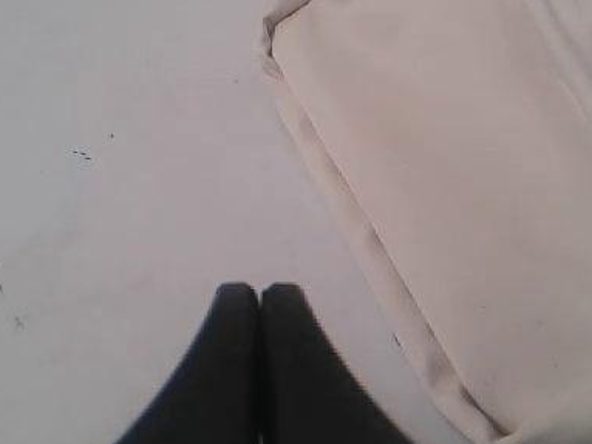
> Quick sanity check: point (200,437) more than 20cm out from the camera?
no
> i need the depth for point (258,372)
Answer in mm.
About 94mm from the camera.
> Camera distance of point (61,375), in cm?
Looks like 24.8cm.
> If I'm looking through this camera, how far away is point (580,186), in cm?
It's 22.7cm away.
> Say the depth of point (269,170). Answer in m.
Point (269,170) sits about 0.314m away.
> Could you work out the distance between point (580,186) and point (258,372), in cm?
It comes to 16.1cm.
